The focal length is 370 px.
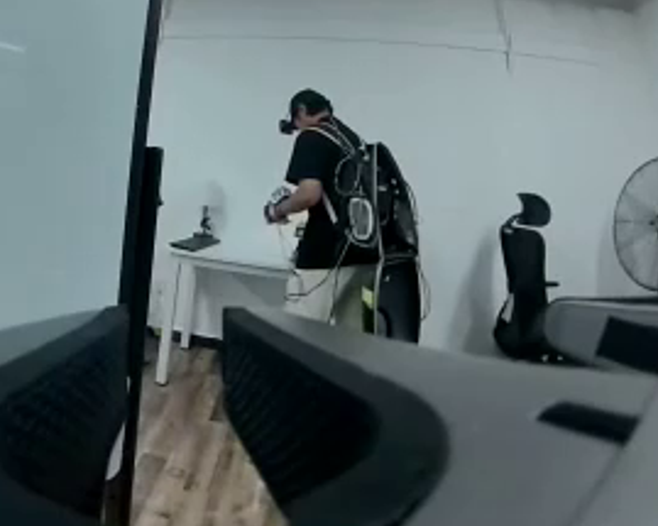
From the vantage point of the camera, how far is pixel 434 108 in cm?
249.7

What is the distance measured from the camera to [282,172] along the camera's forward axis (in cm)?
244.2

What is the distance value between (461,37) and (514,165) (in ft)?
3.144

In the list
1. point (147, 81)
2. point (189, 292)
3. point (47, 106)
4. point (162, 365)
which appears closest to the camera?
point (47, 106)

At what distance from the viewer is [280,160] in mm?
2424

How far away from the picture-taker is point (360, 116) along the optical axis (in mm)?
2441

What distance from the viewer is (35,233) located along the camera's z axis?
9.67 inches

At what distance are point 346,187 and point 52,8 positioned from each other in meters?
1.353

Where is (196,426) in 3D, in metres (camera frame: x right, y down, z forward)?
(-0.643, 0.927, 2.002)

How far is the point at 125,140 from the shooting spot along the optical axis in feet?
1.067

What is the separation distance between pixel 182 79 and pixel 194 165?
647 millimetres

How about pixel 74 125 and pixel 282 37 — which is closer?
pixel 74 125

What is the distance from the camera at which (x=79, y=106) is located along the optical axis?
25.4 centimetres

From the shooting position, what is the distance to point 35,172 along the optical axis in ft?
0.754

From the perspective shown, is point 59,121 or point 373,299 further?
point 373,299

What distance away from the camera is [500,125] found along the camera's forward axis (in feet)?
8.444

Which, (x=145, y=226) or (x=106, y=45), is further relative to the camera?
(x=145, y=226)

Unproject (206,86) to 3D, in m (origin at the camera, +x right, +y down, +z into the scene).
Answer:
(-0.799, -1.202, 2.271)

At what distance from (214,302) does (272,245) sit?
0.584m

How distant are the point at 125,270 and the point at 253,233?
84.35 inches

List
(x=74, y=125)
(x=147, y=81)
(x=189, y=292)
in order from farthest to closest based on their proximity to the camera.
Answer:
(x=189, y=292), (x=147, y=81), (x=74, y=125)

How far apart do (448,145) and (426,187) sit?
1.051 ft

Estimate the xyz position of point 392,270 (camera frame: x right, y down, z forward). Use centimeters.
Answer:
(26.2, 3.3, 166.4)
